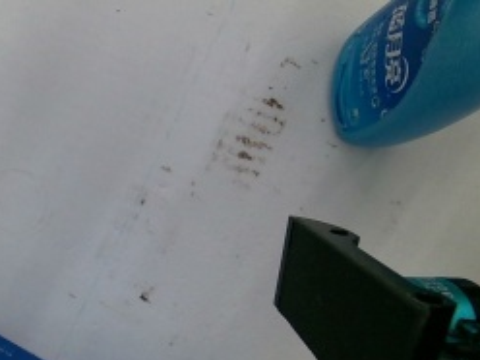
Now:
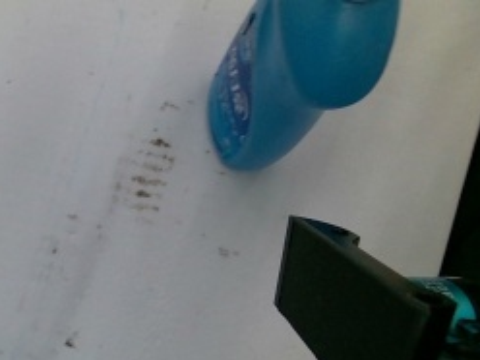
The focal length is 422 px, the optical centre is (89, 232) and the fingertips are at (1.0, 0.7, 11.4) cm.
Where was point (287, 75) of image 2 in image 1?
out of view
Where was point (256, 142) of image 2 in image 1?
[400, 118]
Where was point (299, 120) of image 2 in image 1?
[476, 100]
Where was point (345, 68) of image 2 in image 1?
out of view
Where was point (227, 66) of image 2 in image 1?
[384, 27]
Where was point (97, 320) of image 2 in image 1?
[176, 278]
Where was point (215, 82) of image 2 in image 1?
[354, 43]
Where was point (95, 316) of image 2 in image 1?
[175, 274]
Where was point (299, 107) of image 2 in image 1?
out of view
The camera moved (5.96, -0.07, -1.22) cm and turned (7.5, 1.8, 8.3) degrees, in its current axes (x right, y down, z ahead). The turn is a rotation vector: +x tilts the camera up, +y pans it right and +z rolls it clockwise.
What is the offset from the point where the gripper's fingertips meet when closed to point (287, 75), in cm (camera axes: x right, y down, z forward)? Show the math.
In image 1: out of view, so can't triangulate
Depth ≈ 20.6 cm
Right of the camera = (x - centre x) * depth / focal length = (287 - 89) * 20.6 / 422 = 9.7 cm
Down from the camera = (y - centre y) * depth / focal length = (75 - 232) * 20.6 / 422 = -7.7 cm
From the fingertips = (right, down, depth) - fingertips = (9.7, -7.7, 20.6) - (1.0, 0.7, 11.4) = (8.7, -8.4, 9.2) cm
Between the fingers? no
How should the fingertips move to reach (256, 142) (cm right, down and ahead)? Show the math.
In image 1: (400, 118)
Lens distortion: small
Corrected for the turn = (400, 118) rotated by (-7.5, -1.8, -8.3) degrees = (356, 137)
Disparity in x = 356 - 256 = 100 px
Pixels from centre = 356 - 89 = 267 px
Depth = (focal length * move right - pixels from centre * move ahead) / disparity = (422 * 5.96 - 267 * (-1.22)) / 100 = (2515.12 - (-325.74)) / 100 = 2840.86 / 100 = 28.4 cm
Right of the camera = (x - centre x) * depth / focal length = (256 - 89) * 28.4 / 422 = 11.2 cm
Down from the camera = (y - centre y) * depth / focal length = (142 - 232) * 28.4 / 422 = -6.1 cm
From the fingertips = (right, down, depth) - fingertips = (11.2, -6.1, 28.4) - (1.0, 0.7, 11.4) = (10.2, -6.8, 17.0) cm
Between the fingers? no
